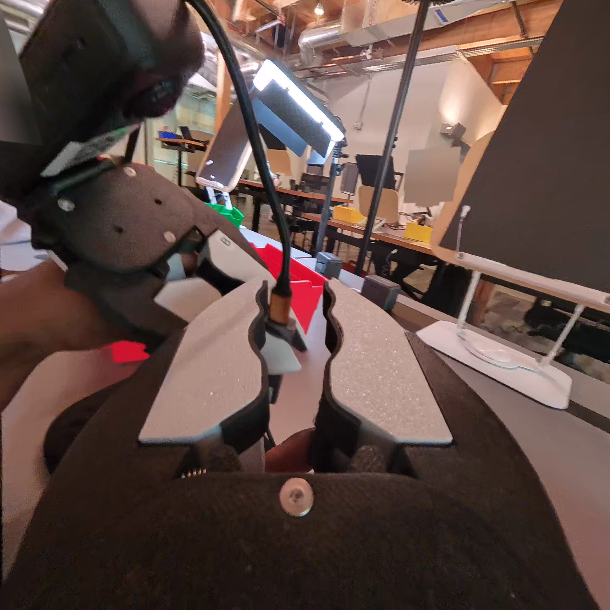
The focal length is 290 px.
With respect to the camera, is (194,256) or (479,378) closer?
(194,256)

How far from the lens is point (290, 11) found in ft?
13.90

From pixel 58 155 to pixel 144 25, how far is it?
5.8cm

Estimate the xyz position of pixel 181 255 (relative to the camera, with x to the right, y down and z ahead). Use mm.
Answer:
(-74, -30, 168)

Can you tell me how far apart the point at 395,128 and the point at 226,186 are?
3.350ft

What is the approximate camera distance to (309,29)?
3738 mm

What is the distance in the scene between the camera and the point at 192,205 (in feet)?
0.54

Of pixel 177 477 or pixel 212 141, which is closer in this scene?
pixel 177 477

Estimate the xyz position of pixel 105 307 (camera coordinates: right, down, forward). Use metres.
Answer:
(-0.085, 0.001, 0.119)

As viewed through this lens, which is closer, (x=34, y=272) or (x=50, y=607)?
(x=50, y=607)

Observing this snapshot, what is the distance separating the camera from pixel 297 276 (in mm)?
502

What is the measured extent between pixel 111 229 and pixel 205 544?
131 millimetres

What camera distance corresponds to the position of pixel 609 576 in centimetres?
22.6

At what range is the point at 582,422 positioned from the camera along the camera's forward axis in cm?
40.2

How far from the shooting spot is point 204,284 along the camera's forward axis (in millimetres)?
149

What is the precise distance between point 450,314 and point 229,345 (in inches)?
87.76

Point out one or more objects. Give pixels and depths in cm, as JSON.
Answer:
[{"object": "black panel", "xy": [545, 144], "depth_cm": 45.0}, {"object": "plug shell", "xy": [279, 306], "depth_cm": 15.2}]

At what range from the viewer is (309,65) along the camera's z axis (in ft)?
14.50
